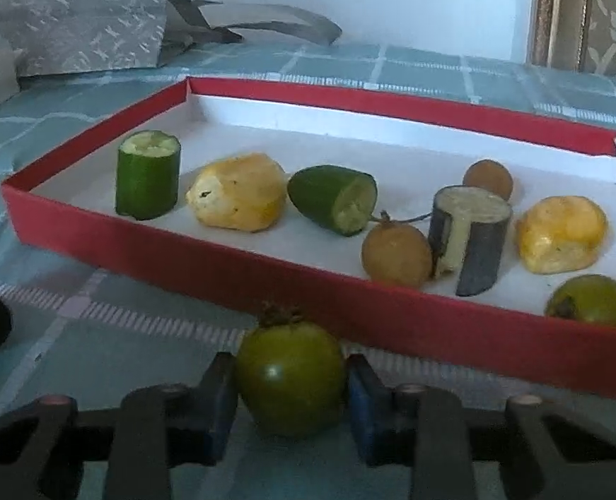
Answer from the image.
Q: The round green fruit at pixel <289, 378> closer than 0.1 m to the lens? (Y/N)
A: N
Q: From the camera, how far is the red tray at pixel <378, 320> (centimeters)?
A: 18.0 cm
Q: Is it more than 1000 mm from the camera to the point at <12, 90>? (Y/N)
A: N
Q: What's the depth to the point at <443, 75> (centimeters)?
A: 49.8 cm
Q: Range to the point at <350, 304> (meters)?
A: 0.181 m
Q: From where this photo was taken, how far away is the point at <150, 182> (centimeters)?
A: 25.5 cm
